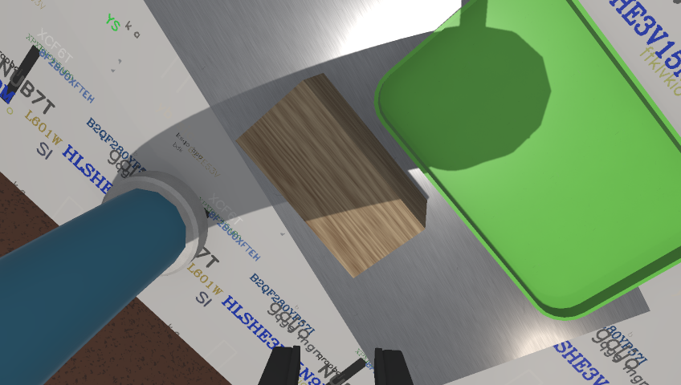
**Question:** Depth to the surface at 618,5, please. [millimeters] Reply in plain English.
**Answer:** The surface at 618,5 lies at roughly 326 millimetres from the camera.

**Question:** Where along the depth axis is the block at pixel 336,175, counting from the camera (millimeters)? Reply in plain English.
**Answer:** The estimated depth of the block at pixel 336,175 from the camera is 332 millimetres.

**Question:** depth check: the surface at 320,304 vs the tray at pixel 542,149, which is farther
Reply in plain English.
**Answer:** Of the surface at 320,304 and the tray at pixel 542,149, the one farther from the camera is the surface at 320,304.

**Question:** Straight-line distance, the tray at pixel 542,149 to the block at pixel 336,175 (millimeters)? Reply in plain English.
**Answer:** Measured in 3D, the distance from the tray at pixel 542,149 to the block at pixel 336,175 is 150 millimetres.

**Question:** What depth would a depth sensor at the camera report for the surface at 679,17 (millimeters)? Reply in plain English.
**Answer:** The distance between the lens and the surface at 679,17 is 322 millimetres.

**Question:** How far away does the surface at 251,23 sit from the point where this was shot (millimeters)? Reply in plain English.
**Answer:** The surface at 251,23 lies at roughly 372 millimetres from the camera.

**Question:** Am I right that the surface at 318,338 is closer to the camera than the surface at 520,112, or not?
**Answer:** No

**Question:** Please determine how far apart the surface at 618,5 and the surface at 320,304 are. [millimeters] Reply in plain English.
**Answer:** distance from the surface at 618,5 to the surface at 320,304 is roughly 313 millimetres

